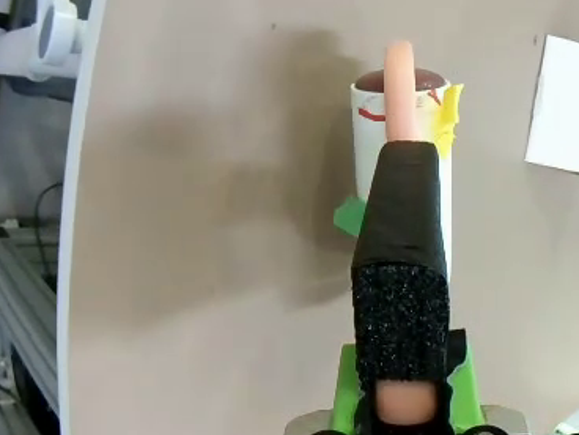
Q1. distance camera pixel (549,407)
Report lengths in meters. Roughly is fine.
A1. 0.61 m

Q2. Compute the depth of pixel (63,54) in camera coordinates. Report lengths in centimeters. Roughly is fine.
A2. 33 cm

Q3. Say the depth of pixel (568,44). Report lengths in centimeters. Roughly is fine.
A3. 39 cm

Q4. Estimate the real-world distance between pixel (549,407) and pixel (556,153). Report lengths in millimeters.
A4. 357 mm

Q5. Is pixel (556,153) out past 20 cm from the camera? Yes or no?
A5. Yes

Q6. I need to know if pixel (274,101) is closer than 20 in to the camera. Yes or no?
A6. Yes

